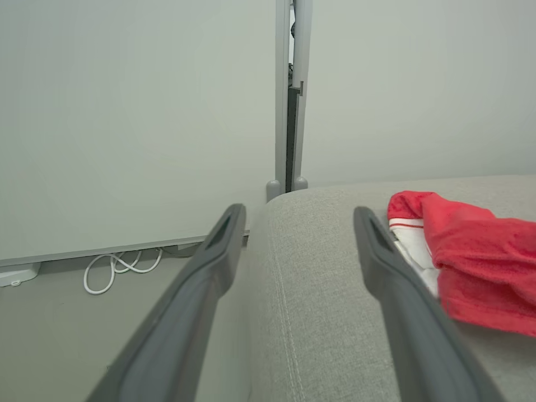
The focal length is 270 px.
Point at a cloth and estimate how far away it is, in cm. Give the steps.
Pixel: (516, 287)
Edge pixels: (488, 327), (519, 219)
Apparent size = sqrt((519 - 488)^2 + (327 - 219)^2) = 112 px
True size: about 8.6 cm
Depth = focal length * true size / apparent size = 270 * 8.6 / 112 = 20.7 cm
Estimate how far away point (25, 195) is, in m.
0.59
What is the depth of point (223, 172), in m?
0.70
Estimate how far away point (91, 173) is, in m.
0.61
